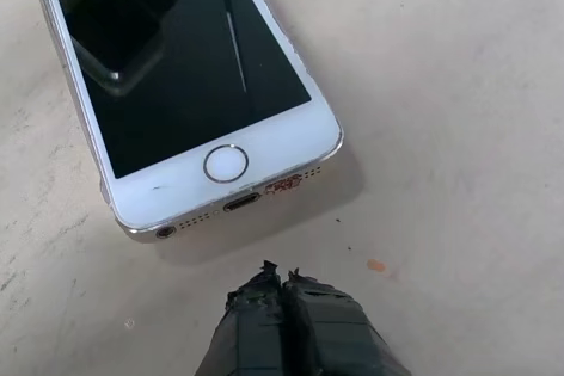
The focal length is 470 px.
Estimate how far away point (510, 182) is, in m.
0.115
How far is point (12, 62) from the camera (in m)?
0.144
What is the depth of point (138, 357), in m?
0.112
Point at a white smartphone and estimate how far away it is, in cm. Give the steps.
Location: (206, 116)
Edges: (79, 112), (290, 44)
Size in pixels = √((290 - 79)² + (112 - 44)²) = 222 px
True size ≈ 5.7 cm
Distance from the camera = focal length · true size / size in pixels = 470 · 5.7 / 222 = 12.1 cm
